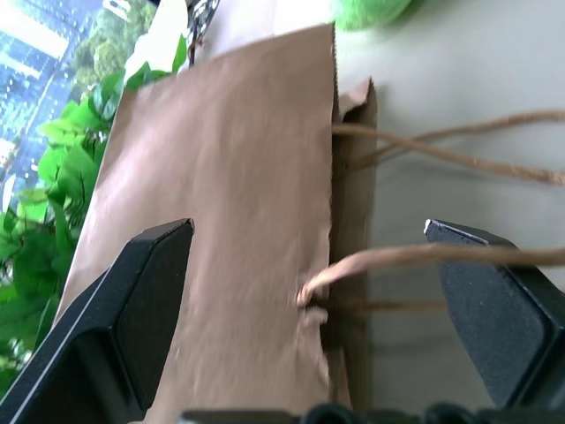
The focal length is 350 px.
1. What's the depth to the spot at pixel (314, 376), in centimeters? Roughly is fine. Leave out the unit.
11
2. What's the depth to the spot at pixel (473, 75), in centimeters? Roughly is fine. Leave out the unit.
15
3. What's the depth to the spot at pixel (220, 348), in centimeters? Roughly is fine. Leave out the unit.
13
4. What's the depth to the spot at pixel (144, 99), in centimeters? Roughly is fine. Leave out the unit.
23
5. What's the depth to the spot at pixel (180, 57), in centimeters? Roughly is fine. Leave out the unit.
40
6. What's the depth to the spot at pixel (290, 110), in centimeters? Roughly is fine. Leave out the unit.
16
